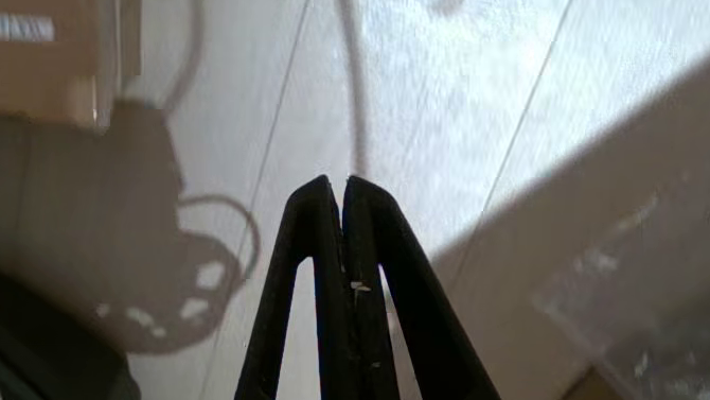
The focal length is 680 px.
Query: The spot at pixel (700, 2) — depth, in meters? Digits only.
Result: 0.563
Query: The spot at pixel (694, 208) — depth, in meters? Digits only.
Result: 0.635
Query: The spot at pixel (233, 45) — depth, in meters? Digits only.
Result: 0.548
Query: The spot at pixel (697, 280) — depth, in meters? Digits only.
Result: 0.660
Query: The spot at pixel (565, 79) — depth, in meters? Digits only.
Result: 0.581
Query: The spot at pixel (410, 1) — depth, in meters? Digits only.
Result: 0.546
